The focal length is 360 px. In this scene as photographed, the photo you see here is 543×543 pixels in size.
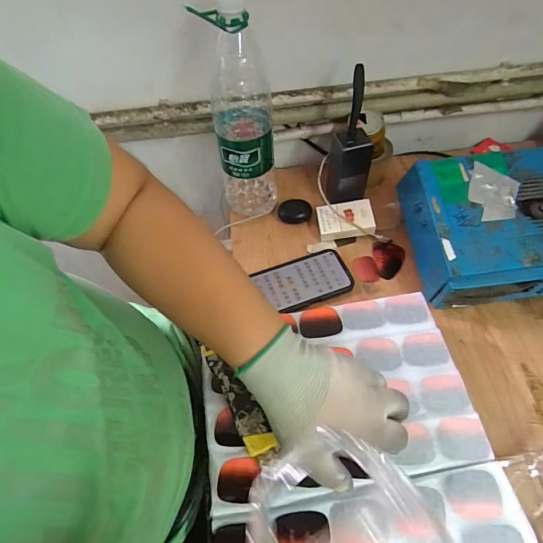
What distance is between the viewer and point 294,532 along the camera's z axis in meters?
0.32

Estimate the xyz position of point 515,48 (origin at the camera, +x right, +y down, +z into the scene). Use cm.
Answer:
(46.8, -42.8, 69.9)

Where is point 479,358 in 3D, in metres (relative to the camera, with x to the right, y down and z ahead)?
(0.284, 0.119, 0.497)

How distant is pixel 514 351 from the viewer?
49.8 centimetres

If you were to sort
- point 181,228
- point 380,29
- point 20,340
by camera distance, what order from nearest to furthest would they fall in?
point 20,340 < point 181,228 < point 380,29

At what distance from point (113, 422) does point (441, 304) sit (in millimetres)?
445

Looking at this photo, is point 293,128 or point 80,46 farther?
point 293,128

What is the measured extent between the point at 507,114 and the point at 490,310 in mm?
422

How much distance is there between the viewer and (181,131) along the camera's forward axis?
61.2cm

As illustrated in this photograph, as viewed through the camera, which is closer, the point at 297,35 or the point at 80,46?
the point at 80,46

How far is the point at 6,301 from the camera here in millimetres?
212

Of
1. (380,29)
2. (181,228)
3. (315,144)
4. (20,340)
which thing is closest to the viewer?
(20,340)

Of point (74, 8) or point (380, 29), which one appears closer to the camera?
point (74, 8)

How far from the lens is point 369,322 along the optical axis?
0.42 meters

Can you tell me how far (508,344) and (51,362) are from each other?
1.782 ft

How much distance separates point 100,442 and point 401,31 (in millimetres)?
706

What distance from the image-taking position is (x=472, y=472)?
33.8cm

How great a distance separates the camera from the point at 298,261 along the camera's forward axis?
581 millimetres

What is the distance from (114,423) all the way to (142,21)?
50.7 centimetres

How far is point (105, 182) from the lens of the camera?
27.9 cm

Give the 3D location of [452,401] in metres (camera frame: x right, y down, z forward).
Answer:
(0.186, 0.134, 0.375)

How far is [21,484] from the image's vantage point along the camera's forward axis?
230 mm

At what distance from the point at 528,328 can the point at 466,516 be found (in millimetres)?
305
